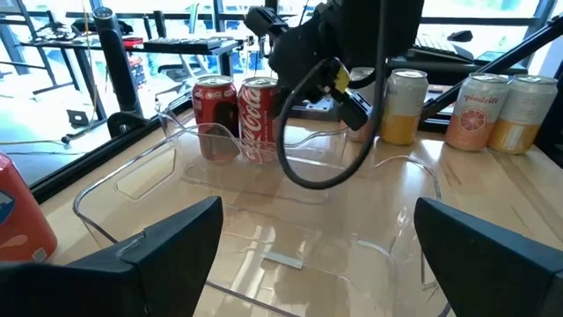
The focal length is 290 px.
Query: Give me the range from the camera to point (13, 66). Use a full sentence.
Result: The camera sees point (13, 66) at a depth of 325.3 cm.
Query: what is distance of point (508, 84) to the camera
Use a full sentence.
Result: The image puts point (508, 84) at a depth of 45.8 cm.
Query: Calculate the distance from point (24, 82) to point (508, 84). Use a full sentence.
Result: The distance from point (24, 82) to point (508, 84) is 447.8 cm.
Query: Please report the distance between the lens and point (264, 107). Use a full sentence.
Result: The estimated depth of point (264, 107) from the camera is 40.0 cm.
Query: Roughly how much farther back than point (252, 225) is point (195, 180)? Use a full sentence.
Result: With point (252, 225) set to zero depth, point (195, 180) sits at 8.0 cm.
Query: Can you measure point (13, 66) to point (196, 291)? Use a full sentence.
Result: The vector from point (13, 66) to point (196, 291) has a length of 456.9 cm.
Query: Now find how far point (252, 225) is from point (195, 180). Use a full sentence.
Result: As the crow flies, point (195, 180) to point (252, 225) is 13.0 cm.
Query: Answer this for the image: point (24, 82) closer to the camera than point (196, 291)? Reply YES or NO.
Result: NO
